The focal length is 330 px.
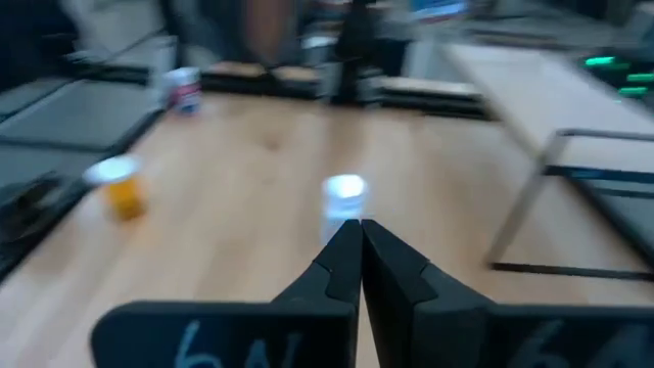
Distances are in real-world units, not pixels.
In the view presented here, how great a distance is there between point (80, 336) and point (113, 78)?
641 millimetres

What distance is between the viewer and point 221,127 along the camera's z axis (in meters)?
0.606

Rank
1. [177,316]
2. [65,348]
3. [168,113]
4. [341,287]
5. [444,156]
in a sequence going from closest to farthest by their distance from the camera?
[177,316] < [341,287] < [65,348] < [444,156] < [168,113]

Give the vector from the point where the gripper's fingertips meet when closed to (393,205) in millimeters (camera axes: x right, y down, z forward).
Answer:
(87, 14, 357)

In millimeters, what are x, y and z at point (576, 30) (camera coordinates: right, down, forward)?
(3092, -1874, 3996)

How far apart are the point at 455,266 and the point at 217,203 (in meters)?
0.311

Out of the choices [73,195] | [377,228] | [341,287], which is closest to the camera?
[341,287]

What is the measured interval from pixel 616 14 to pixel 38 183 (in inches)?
212.42

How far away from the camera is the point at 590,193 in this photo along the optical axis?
0.506 m

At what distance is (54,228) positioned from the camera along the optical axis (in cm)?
38.8

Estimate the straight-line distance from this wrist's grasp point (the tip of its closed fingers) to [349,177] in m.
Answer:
0.261

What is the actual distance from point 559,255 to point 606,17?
5.040m

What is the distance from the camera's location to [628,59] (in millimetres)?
2723

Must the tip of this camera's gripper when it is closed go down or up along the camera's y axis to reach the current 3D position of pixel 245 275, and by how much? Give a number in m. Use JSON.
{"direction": "down", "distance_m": 0.081}

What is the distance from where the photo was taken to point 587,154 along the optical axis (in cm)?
32.1

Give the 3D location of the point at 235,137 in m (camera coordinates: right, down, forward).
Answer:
(-0.157, -0.080, 0.580)

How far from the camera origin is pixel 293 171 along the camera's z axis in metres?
0.516

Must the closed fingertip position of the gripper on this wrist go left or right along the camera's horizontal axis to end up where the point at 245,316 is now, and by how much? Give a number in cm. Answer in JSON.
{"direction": "left", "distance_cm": 1.9}

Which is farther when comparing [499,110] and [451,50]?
[451,50]

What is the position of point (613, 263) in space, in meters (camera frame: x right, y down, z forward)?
(0.363, 0.101, 0.410)

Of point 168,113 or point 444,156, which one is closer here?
point 444,156

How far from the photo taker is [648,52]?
2646 millimetres

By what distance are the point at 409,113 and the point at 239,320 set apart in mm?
721

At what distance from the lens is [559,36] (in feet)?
12.319

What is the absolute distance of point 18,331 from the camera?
0.953 ft

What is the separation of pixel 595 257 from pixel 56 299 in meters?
0.615

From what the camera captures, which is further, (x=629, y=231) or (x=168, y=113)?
(x=168, y=113)
